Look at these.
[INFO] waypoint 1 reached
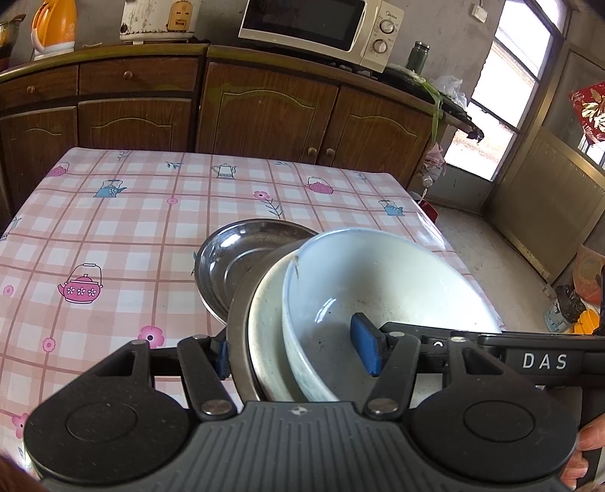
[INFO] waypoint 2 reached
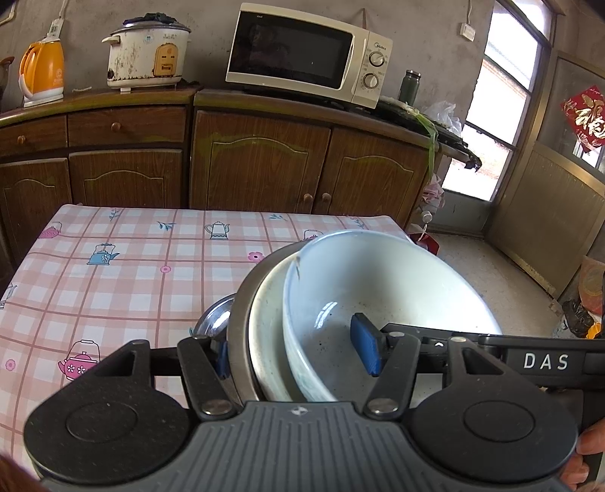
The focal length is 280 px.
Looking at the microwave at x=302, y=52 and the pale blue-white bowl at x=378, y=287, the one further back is the microwave.
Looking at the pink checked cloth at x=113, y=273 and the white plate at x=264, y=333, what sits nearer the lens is the white plate.
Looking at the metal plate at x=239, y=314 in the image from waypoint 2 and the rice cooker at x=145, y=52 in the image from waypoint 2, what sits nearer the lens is the metal plate.
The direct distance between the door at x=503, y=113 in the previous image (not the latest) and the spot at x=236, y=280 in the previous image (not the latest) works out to 89.0 in.
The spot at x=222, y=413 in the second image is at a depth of 2.1 in.
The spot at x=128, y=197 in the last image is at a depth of 27.4 in.
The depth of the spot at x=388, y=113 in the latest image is 33.4 in.
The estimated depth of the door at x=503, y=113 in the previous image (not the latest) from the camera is 59.2 in.
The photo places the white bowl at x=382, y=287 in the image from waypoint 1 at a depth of 6.8 in.
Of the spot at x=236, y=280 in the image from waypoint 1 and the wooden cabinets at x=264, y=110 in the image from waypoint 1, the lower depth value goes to the spot at x=236, y=280 in the image from waypoint 1.
